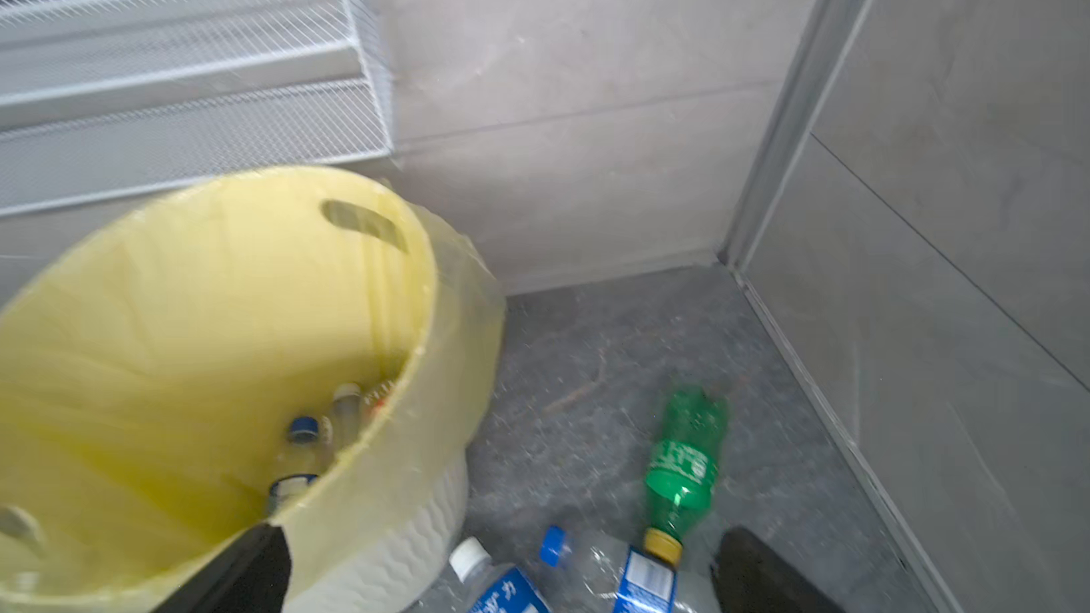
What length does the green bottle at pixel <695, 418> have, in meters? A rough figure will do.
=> It measures roughly 0.16 meters.
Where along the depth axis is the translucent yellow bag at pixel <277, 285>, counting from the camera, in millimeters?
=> I'd say 401 millimeters.
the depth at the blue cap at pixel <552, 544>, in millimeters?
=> It's about 401 millimeters away.
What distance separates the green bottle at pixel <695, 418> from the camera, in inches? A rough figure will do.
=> Around 17 inches.
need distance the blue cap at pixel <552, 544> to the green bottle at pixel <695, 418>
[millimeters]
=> I'd say 179 millimeters.
